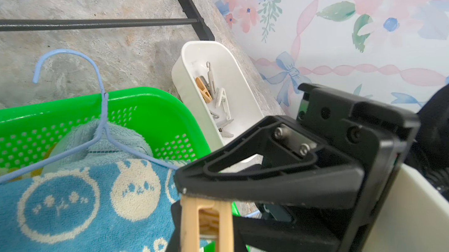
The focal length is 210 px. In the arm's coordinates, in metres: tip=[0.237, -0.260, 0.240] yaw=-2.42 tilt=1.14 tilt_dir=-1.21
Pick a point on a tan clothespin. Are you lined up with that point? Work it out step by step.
Tan clothespin: pixel (187, 249)
Spot straight below the gripper: (128, 244)
Offset right in the image ≈ -0.022 m (measured parallel to the ground, though from here the point appears right of the landing spot)
Offset up in the image ≈ -0.006 m
Image right, in the arm's axes = (cos(yaw), sin(yaw)) = (cos(-2.42), sin(-2.42)) = (-0.751, -0.661)
Image up, in the arm's axes = (-sin(yaw), cos(yaw)) = (0.661, -0.751)
Move = offset right * image right + offset up * image up = -0.022 * (-0.751, -0.661) + (-0.006) * (0.661, -0.751) = (0.013, 0.019) m
Target = tip + move = (0.237, -0.260) + (0.013, 0.019) = (0.250, -0.241) m
Length of the move = sqrt(0.013^2 + 0.019^2) = 0.023 m
Lined up (within 0.02 m)? 0.023 >= 0.02, so no
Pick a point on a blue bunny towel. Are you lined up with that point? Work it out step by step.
Blue bunny towel: pixel (47, 218)
Spot straight below the gripper: (128, 244)
Offset right in the image ≈ -0.059 m
Offset up in the image ≈ 0.013 m
Image right, in the arm's axes = (cos(yaw), sin(yaw)) = (cos(-2.42), sin(-2.42)) = (-0.751, -0.661)
Image up, in the arm's axes = (-sin(yaw), cos(yaw)) = (0.661, -0.751)
Move = offset right * image right + offset up * image up = -0.059 * (-0.751, -0.661) + 0.013 * (0.661, -0.751) = (0.053, 0.029) m
Target = tip + move = (0.237, -0.260) + (0.053, 0.029) = (0.290, -0.231) m
Length of the move = sqrt(0.053^2 + 0.029^2) = 0.060 m
Lined up (within 0.02 m)? 0.060 >= 0.02, so no
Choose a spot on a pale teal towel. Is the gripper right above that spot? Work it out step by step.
Pale teal towel: pixel (111, 137)
Spot straight below the gripper: (128, 244)
Offset right in the image ≈ -0.030 m
Offset up in the image ≈ 0.085 m
Image right, in the arm's axes = (cos(yaw), sin(yaw)) = (cos(-2.42), sin(-2.42)) = (-0.751, -0.661)
Image up, in the arm's axes = (-sin(yaw), cos(yaw)) = (0.661, -0.751)
Move = offset right * image right + offset up * image up = -0.030 * (-0.751, -0.661) + 0.085 * (0.661, -0.751) = (0.079, -0.044) m
Target = tip + move = (0.237, -0.260) + (0.079, -0.044) = (0.316, -0.304) m
Length of the move = sqrt(0.079^2 + (-0.044)^2) = 0.090 m
Lined up (within 0.02 m)? 0.090 >= 0.02, so no
